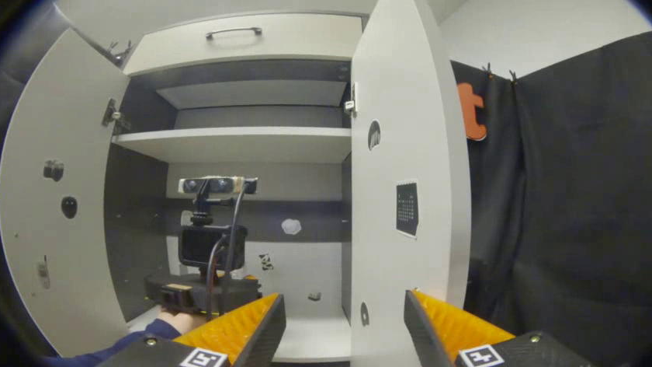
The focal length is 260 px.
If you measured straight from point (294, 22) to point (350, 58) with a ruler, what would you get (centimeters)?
16.4 cm
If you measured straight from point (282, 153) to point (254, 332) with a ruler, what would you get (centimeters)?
46.7 cm
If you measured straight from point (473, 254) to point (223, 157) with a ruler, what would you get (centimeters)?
87.9 cm
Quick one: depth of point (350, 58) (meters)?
0.406 m
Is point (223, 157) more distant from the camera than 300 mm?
yes
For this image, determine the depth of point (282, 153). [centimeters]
53.1 cm
